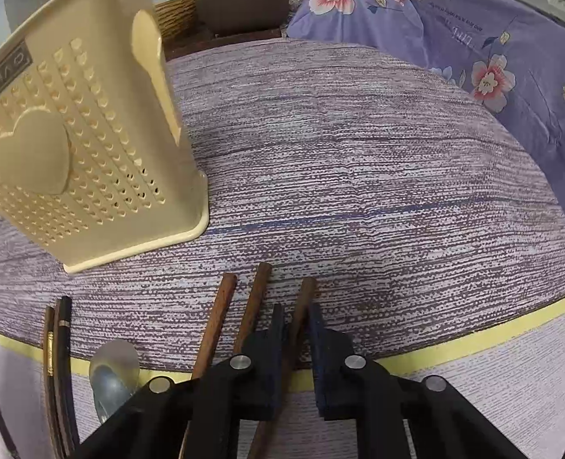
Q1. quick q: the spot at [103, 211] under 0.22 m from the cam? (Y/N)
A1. Y

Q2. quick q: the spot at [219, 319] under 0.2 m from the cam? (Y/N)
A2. Y

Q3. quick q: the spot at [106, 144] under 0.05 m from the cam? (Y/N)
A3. N

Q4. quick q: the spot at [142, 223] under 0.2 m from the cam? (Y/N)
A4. Y

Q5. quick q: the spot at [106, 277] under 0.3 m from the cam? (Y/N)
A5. Y

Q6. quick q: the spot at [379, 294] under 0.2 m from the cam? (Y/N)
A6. Y

